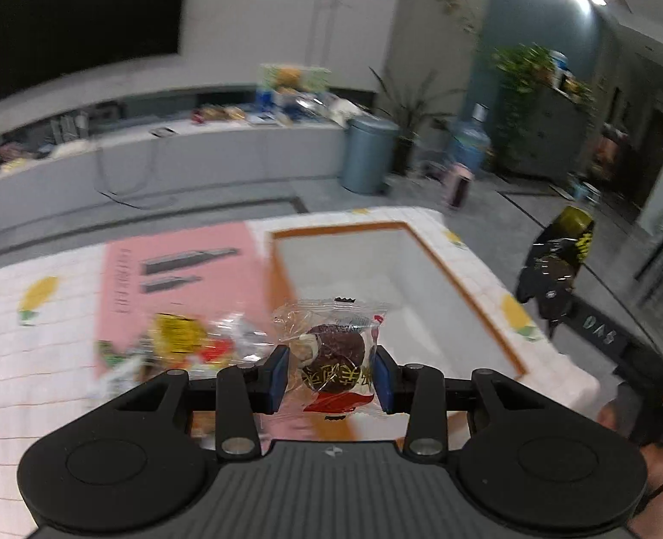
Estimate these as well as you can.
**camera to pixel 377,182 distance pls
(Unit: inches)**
63.5 inches

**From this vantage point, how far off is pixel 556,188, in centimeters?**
265.3 centimeters

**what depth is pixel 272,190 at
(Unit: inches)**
60.5 inches

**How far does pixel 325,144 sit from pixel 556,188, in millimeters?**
2601 millimeters

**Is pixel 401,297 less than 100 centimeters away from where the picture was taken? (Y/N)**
Y

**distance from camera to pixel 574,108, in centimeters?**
200.7 centimeters

